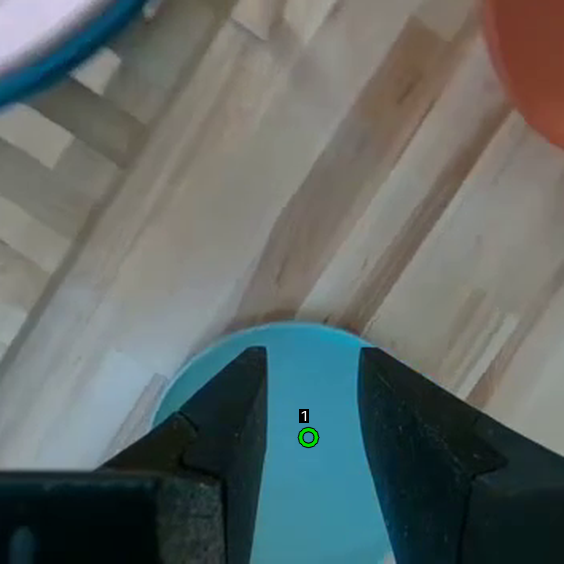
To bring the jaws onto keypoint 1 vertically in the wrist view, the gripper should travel 16.2cm down.
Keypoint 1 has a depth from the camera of 34.9cm.
